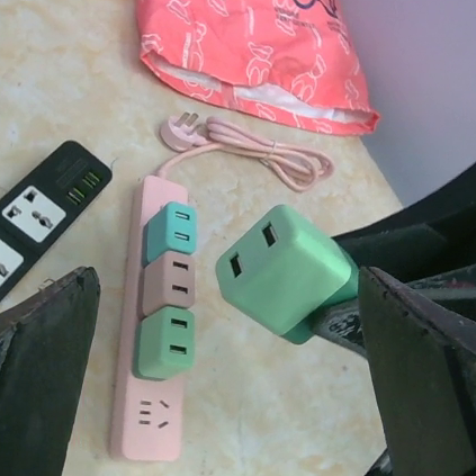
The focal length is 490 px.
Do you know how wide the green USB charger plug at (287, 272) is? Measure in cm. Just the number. 4.3
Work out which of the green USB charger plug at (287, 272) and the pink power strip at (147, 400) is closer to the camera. green USB charger plug
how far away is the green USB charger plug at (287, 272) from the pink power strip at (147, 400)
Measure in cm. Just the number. 20.9
